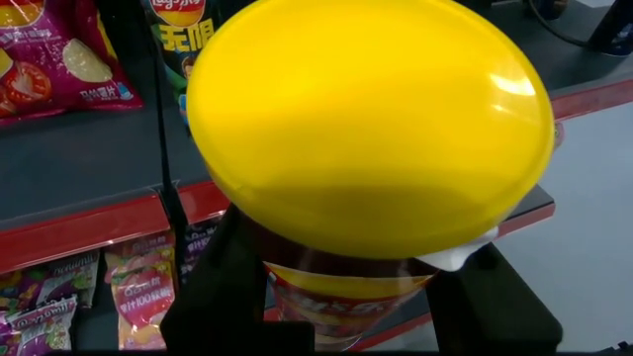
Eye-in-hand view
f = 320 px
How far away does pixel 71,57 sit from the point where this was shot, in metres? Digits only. 0.370
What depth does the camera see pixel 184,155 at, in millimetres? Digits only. 358
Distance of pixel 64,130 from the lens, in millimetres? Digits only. 388
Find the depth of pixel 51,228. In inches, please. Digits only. 11.9
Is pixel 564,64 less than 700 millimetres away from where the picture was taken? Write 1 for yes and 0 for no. 1
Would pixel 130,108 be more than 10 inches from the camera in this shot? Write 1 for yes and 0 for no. 1
